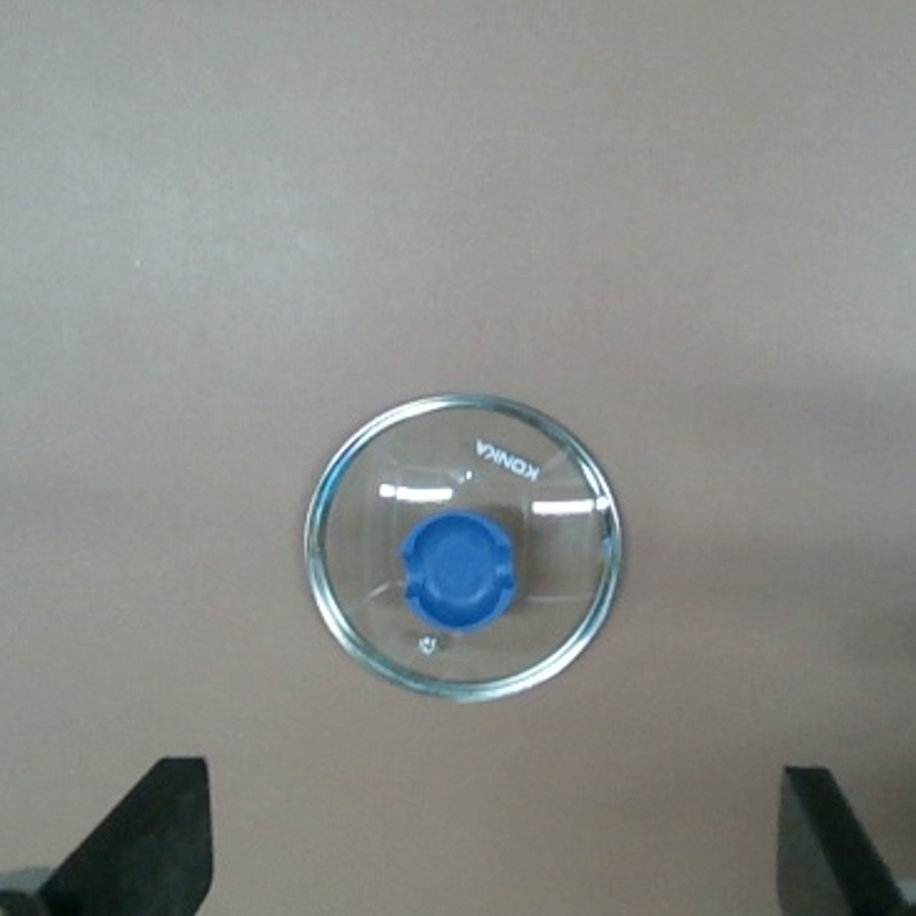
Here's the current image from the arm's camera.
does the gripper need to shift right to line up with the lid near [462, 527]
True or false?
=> False
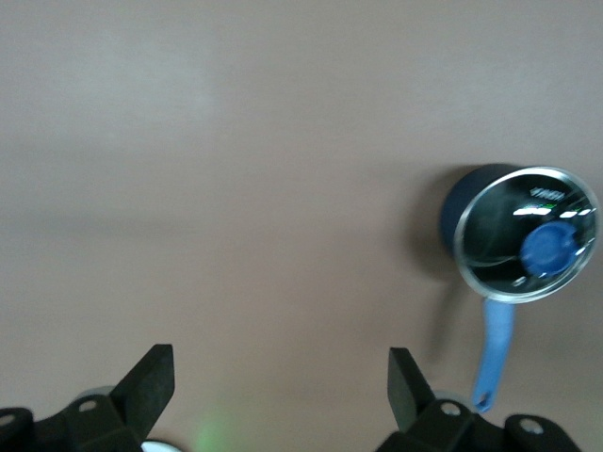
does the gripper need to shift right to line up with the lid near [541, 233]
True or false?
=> True
